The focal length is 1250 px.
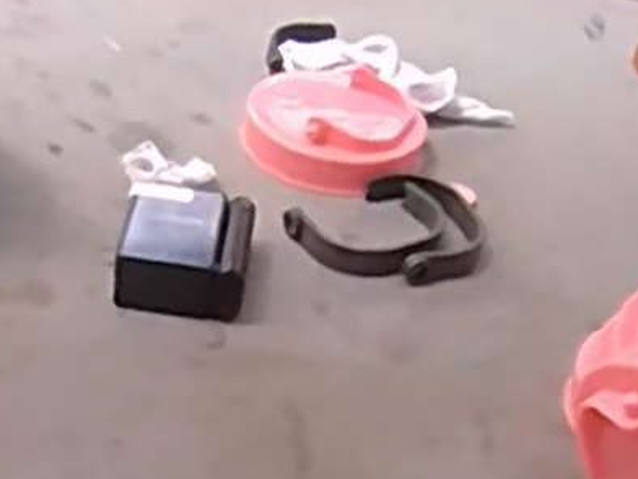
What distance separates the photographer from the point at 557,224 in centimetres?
64.6

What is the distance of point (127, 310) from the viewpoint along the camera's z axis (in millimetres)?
527

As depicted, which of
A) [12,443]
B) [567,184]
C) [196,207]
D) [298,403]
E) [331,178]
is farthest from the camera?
[567,184]

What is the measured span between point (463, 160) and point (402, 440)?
8.80 inches

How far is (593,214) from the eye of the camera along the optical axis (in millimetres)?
662

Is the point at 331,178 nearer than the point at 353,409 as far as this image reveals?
No

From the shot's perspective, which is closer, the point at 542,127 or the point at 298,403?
the point at 298,403

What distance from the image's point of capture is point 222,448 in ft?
1.552

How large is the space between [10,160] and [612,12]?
1.435ft

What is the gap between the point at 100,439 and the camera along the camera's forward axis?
1.522 feet

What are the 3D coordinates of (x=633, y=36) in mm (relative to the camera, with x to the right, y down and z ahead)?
(208, -134, 829)

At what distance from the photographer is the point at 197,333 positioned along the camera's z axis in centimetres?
52.2

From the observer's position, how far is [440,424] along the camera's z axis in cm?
50.5

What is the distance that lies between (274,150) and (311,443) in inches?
7.49

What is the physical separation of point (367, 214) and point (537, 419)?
0.144 meters

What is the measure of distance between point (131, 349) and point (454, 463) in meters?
0.138

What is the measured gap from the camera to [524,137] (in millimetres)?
718

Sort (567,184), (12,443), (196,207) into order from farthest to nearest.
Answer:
1. (567,184)
2. (196,207)
3. (12,443)

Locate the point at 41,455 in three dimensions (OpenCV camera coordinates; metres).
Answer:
(-0.101, 0.078, 0.452)

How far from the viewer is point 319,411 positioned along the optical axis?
50.0cm

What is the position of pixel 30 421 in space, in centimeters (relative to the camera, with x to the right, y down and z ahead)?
(-10.8, 6.8, 46.4)

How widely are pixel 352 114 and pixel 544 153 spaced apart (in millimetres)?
125

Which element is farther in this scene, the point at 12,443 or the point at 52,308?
the point at 52,308
